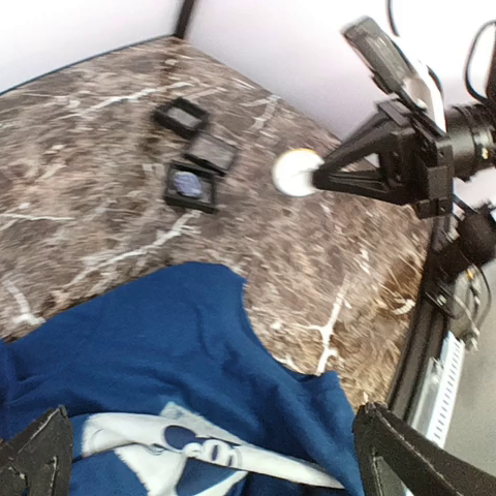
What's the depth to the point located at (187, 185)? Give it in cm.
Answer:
Approximately 45.5cm
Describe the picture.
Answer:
A black robot gripper holds a round white object over a brown marbled table with small black boxes and a blue cloth on it.
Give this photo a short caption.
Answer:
Robot gripper above a marbled table
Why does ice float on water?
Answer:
Ice is less dense than liquid water.
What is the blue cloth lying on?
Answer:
A brown marbled surface
